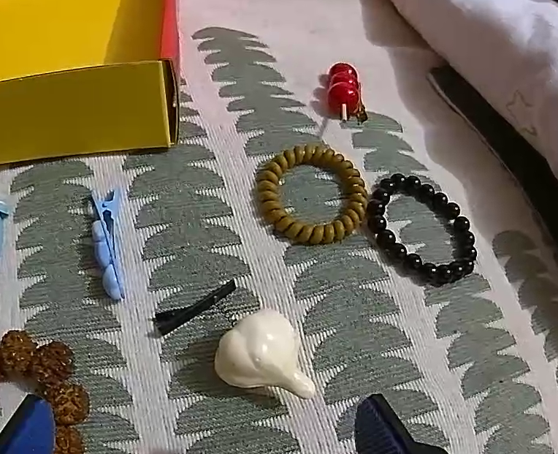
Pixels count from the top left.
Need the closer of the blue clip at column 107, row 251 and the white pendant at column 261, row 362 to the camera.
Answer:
the white pendant
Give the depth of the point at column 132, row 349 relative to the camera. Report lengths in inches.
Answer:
7.3 inches
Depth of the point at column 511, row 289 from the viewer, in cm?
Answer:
23.4 centimetres
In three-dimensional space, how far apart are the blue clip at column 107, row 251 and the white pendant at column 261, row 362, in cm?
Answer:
8.7 centimetres
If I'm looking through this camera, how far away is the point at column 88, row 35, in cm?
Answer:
29.2 centimetres
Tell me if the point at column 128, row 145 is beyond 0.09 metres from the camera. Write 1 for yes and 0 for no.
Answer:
1
